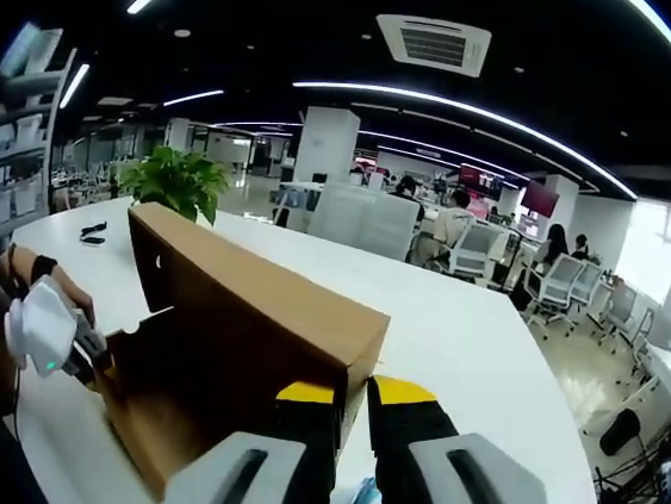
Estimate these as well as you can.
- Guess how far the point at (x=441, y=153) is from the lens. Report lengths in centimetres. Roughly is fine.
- 508 centimetres
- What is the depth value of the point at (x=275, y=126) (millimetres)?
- 5405 millimetres
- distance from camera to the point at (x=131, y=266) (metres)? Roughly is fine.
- 0.53 metres
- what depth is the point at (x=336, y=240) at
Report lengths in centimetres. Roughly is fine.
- 115 centimetres
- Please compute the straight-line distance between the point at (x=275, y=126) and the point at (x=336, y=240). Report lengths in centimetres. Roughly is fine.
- 538 centimetres
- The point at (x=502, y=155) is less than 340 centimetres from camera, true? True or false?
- false
